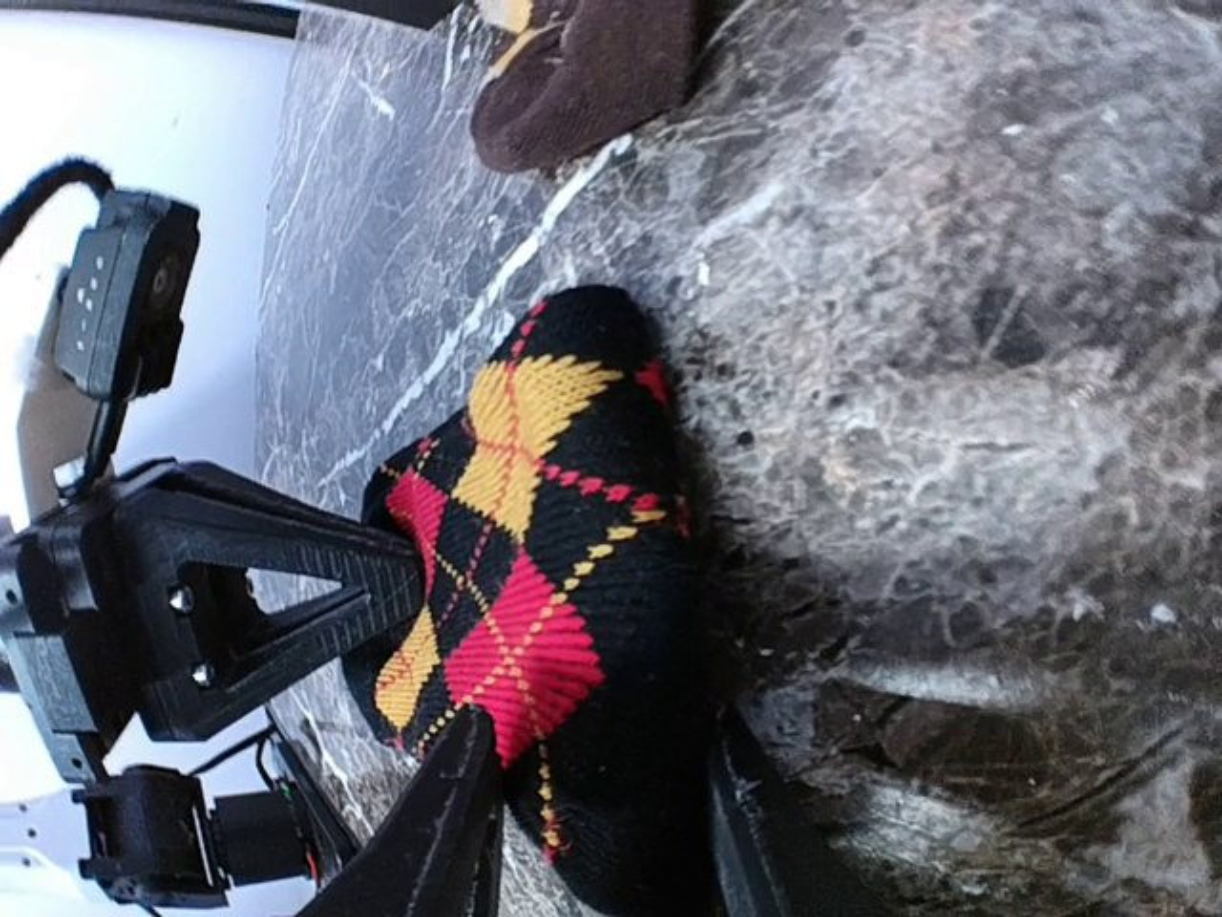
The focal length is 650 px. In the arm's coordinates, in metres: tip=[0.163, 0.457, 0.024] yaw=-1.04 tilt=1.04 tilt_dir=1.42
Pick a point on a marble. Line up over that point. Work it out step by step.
Marble: at (919, 237)
Where the gripper would land: (595, 787)
Error right in the image: about 0.052 m
Error up in the image: about 0.073 m
Image right, in the arm's axes = (cos(yaw), sin(yaw)) = (cos(-1.04), sin(-1.04)) = (0.506, -0.862)
Image up, in the arm's axes = (-sin(yaw), cos(yaw)) = (0.862, 0.506)
Move = error right * image right + error up * image up = 0.052 * (0.506, -0.862) + 0.073 * (0.862, 0.506) = (0.089, -0.008) m
New position = tip + move = (0.163, 0.457) + (0.089, -0.008) = (0.252, 0.449) m
Length of the move = sqrt(0.089^2 + (-0.008)^2) = 0.089 m
Lined up to begin with (within 0.02 m)? 0.089 >= 0.02, so no
